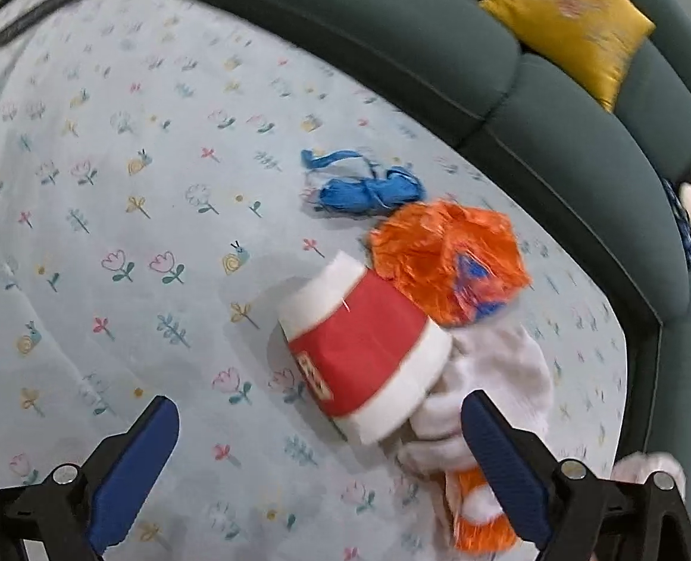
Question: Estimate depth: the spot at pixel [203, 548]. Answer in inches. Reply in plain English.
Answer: Measured from the camera, the spot at pixel [203, 548] is 5.7 in away.

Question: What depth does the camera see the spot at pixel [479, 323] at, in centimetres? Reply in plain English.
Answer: Looking through the camera, the spot at pixel [479, 323] is about 26.0 cm away.

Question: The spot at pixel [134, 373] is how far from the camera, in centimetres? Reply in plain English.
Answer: The spot at pixel [134, 373] sits 16.8 cm from the camera.

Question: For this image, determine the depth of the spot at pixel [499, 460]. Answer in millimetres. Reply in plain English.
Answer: The spot at pixel [499, 460] appears at a camera distance of 86 mm.

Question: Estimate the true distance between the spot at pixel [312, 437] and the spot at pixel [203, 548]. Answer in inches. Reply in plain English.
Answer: A straight line from the spot at pixel [312, 437] to the spot at pixel [203, 548] would be 3.5 in long.

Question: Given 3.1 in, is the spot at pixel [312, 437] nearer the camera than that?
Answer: no

